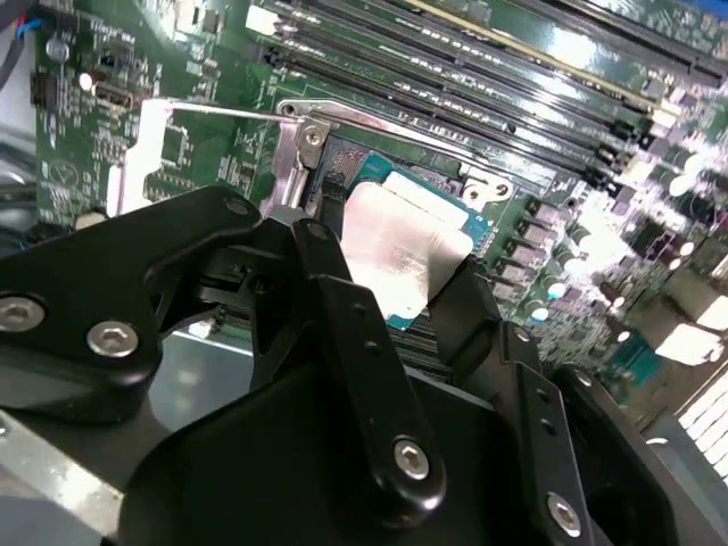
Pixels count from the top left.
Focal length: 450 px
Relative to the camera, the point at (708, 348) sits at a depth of 197 millimeters.
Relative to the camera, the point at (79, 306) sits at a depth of 63 millimeters.
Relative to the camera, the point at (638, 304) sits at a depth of 219 millimeters.
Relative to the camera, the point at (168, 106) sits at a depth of 135 millimeters.
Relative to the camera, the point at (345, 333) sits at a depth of 78 millimeters.
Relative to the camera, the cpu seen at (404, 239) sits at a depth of 142 millimeters.
